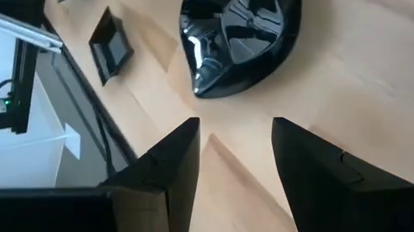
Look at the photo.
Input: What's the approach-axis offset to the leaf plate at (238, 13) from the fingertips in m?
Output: 0.053
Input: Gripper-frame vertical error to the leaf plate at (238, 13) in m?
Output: up by 0.038
